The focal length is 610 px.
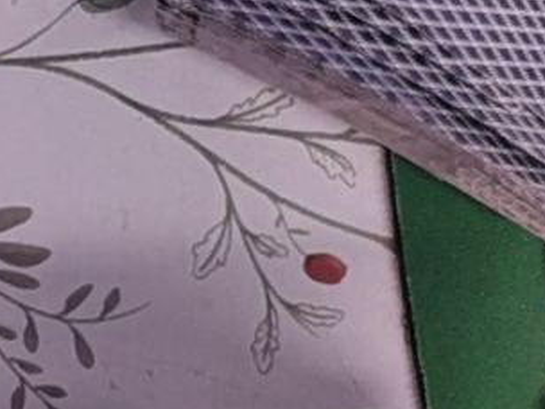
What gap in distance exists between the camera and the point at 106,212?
0.102 metres

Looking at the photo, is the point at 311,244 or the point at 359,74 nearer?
the point at 359,74

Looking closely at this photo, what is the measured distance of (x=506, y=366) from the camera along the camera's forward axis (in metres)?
0.116

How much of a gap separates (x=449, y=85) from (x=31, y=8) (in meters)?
0.075

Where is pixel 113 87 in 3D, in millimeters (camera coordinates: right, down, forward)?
(-28, -21, 105)

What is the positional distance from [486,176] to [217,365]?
0.182 feet

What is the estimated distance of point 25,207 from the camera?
0.099 meters

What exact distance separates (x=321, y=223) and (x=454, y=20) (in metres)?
0.043

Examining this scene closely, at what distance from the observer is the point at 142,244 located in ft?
0.339

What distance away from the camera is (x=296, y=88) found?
9.5 centimetres

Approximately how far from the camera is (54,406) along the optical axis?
0.097 m

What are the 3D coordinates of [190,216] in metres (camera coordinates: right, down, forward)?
(-0.014, 0.002, 0.106)

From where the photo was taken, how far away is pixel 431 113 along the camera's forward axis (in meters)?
0.091

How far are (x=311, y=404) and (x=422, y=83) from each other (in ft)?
0.195

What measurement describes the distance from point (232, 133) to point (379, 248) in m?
0.035

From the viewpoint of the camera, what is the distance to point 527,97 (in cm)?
9.9

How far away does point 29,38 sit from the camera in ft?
0.334

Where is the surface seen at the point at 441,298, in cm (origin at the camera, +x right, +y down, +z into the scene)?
(3.2, 1.8, 11.3)

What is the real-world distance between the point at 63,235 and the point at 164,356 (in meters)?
0.027

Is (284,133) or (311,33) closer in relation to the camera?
(311,33)
